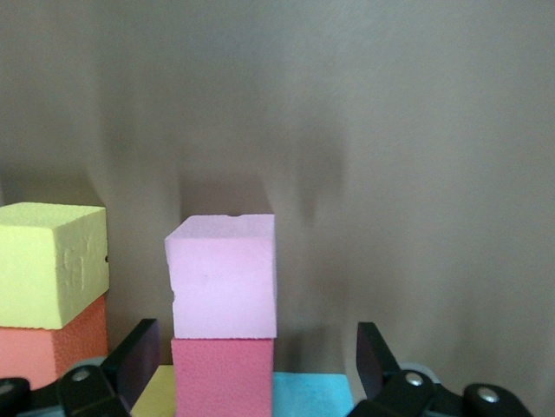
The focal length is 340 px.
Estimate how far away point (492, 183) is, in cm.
23.3
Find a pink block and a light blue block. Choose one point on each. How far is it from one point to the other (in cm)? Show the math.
Pink block: pixel (220, 255), depth ≈ 17.7 cm
Light blue block: pixel (301, 394), depth ≈ 24.8 cm
Offset in the image plane ≈ 12.2 cm
Depth offset = 24.8 - 17.7 = 7.1 cm
Total distance = sqrt(offset in the image plane^2 + depth offset^2) = sqrt(12.2^2 + 7.1^2) = 14.1 cm
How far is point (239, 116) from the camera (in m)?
0.22
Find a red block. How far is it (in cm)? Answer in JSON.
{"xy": [39, 355], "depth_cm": 19.9}
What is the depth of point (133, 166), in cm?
23.1
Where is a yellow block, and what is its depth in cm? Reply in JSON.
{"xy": [53, 243], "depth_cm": 18.3}
